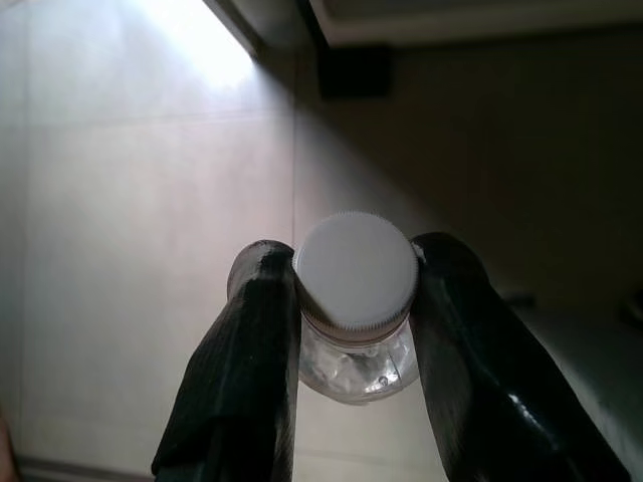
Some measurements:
Which one is deeper in the image, the spot at pixel (228, 163) or the white-capped bottle seen at (356, 292)?
Answer:
The spot at pixel (228, 163).
Report the point-to-point distance between the spot at pixel (17, 80) and the white-capped bottle seen at (356, 292). Give it in millimetres.
Answer:
1046 millimeters.
Measure the straight-line distance from the spot at pixel (116, 423) to the spot at pixel (154, 125). Give it in millimetres.
Answer:
582 millimeters.
From the camera, how far is the spot at pixel (105, 215) in millimetres?
Answer:
787 millimeters.
